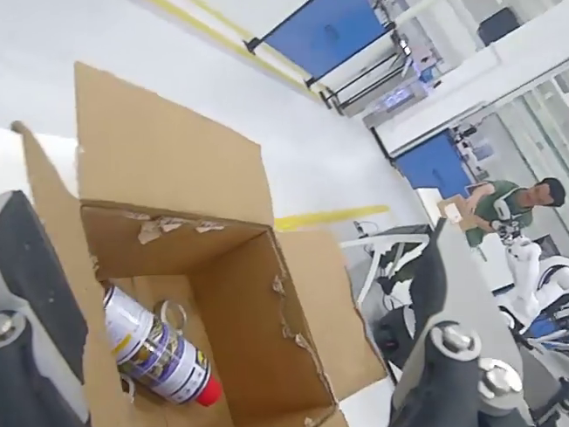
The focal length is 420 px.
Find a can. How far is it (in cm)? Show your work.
Position in the image: (151, 349)
Endpoints: (136, 380), (173, 327)
Span in the image = √((173 − 136)² + (380 − 327)²) = 65 px
True span ≈ 6.5 cm
Depth = focal length × true span ÷ span in the image = 420 × 6.5 ÷ 65 = 42.0 cm
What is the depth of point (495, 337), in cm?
8.9
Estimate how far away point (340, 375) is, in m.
0.51
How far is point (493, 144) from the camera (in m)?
6.12
